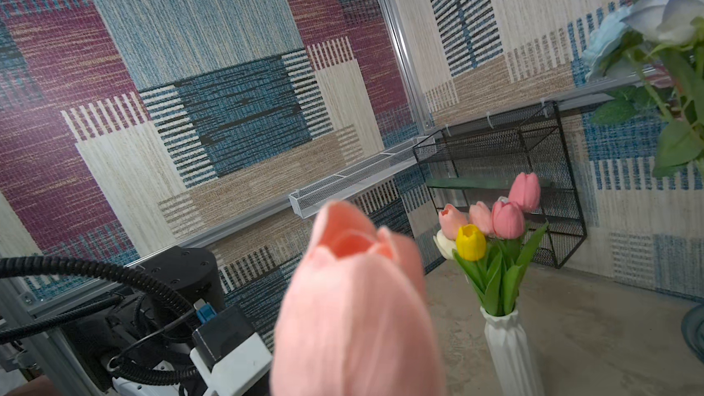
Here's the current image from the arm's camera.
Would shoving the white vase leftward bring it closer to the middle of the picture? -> yes
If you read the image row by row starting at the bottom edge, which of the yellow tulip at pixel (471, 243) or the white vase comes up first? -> the white vase
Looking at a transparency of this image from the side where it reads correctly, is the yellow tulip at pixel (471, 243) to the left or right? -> right
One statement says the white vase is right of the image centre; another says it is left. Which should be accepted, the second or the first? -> the first
